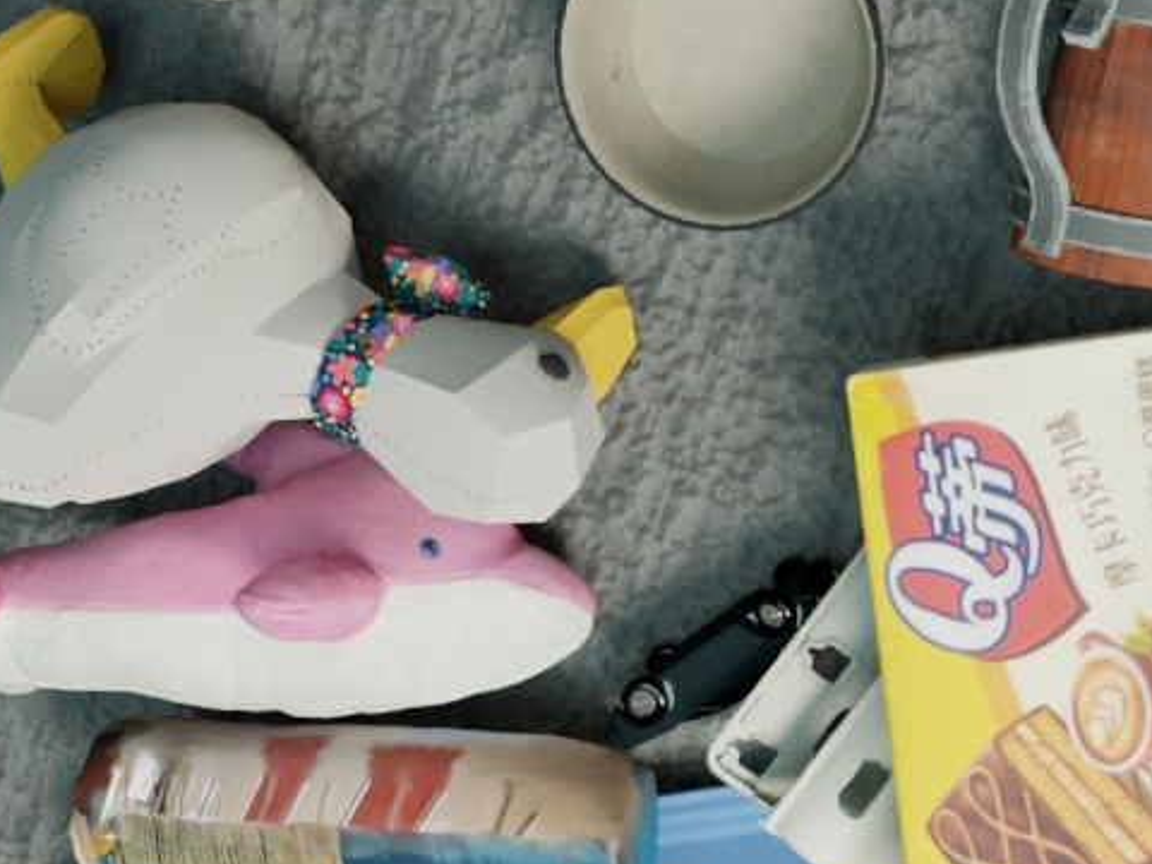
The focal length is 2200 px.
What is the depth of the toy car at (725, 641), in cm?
88.2
